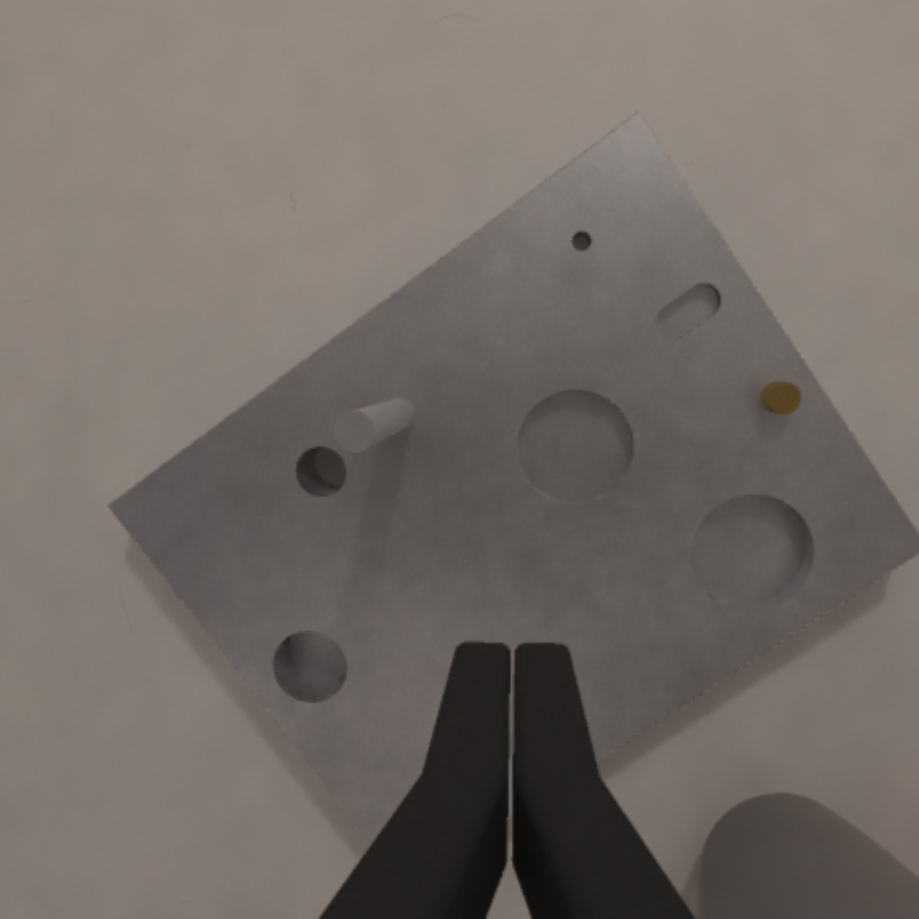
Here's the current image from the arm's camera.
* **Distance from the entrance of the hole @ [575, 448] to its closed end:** 5 millimeters
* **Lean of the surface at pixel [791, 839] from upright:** 12°
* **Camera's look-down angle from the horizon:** 80°
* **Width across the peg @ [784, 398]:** 9 millimeters
